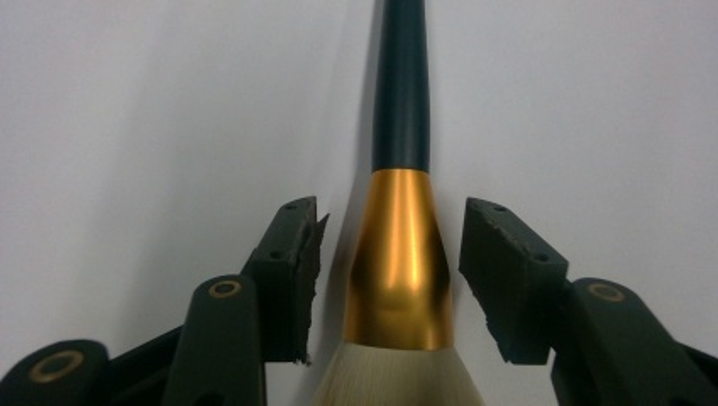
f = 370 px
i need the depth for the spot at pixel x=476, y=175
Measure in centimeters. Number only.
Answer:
11.8
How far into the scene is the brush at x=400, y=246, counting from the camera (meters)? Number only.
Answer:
0.095
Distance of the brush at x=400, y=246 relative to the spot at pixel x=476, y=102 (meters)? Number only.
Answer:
0.059
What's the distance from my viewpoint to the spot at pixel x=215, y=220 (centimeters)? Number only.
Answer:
11.9
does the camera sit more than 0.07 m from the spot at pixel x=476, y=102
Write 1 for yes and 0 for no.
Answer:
1
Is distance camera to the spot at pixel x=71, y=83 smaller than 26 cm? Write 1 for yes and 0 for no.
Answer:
1
